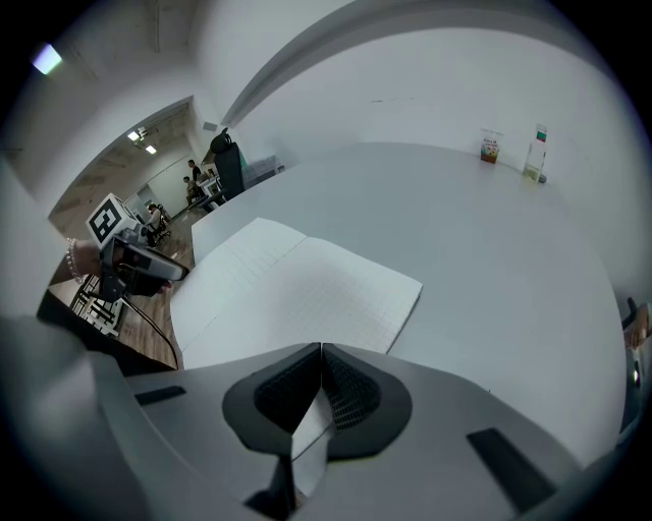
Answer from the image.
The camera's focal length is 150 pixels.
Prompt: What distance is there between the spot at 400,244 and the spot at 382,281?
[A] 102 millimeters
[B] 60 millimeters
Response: B

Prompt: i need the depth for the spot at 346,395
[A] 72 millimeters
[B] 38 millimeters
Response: A

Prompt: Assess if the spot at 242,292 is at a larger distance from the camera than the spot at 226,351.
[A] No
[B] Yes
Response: B

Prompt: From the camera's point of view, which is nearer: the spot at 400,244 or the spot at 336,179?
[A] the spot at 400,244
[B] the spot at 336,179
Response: A

